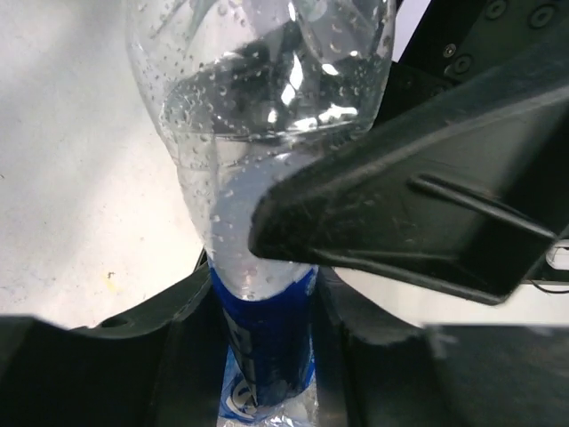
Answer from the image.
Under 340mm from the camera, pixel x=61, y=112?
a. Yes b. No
a.

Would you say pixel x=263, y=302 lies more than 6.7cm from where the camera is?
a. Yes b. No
a.

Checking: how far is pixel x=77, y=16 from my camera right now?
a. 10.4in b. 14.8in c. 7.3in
a.

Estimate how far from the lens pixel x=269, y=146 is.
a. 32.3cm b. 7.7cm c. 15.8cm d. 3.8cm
b.

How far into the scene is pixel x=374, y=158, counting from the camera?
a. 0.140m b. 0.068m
b.

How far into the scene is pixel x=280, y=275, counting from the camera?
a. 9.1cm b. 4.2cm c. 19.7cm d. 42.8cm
a.

